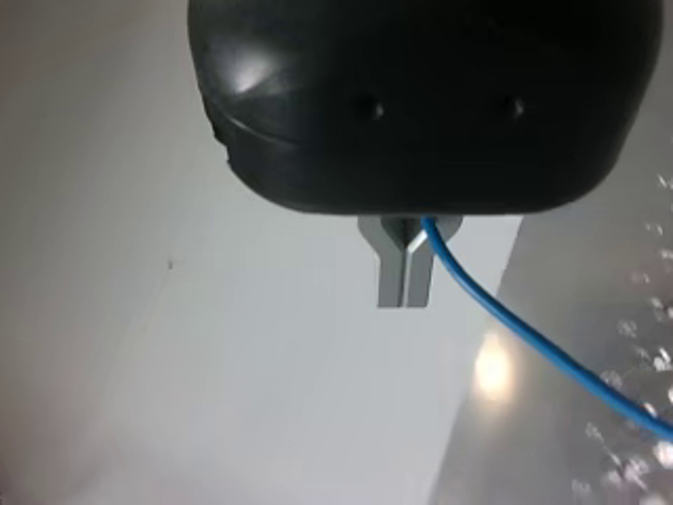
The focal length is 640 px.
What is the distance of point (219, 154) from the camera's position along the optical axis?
4.506 ft

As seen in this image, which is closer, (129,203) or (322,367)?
(322,367)

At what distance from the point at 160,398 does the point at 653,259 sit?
1.091 meters

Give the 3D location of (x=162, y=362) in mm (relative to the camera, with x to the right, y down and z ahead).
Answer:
(-331, 211, 1224)

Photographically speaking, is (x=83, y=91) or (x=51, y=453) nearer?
(x=51, y=453)

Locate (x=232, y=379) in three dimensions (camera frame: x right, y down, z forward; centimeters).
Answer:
(-18.6, 22.7, 113.8)

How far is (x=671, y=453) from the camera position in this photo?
207mm

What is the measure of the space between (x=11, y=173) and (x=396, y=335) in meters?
1.207

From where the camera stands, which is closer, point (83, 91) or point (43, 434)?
point (43, 434)

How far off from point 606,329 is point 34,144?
1.745 meters

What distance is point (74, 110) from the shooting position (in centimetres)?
168.0

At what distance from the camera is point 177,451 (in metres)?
1.134

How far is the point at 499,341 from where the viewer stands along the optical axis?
248mm

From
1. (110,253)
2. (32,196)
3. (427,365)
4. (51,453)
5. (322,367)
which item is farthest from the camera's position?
(32,196)

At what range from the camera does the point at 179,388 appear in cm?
118.3

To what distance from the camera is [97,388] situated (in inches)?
50.19

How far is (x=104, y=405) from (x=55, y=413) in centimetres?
12.5

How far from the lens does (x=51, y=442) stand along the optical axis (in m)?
1.273

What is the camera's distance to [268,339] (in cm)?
113.6

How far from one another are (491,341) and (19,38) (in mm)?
2081

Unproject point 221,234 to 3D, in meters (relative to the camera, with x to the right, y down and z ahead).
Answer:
(-0.228, -0.035, 1.282)

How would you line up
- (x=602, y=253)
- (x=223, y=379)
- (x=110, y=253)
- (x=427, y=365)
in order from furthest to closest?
(x=110, y=253)
(x=223, y=379)
(x=427, y=365)
(x=602, y=253)

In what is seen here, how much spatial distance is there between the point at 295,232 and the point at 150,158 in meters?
0.474
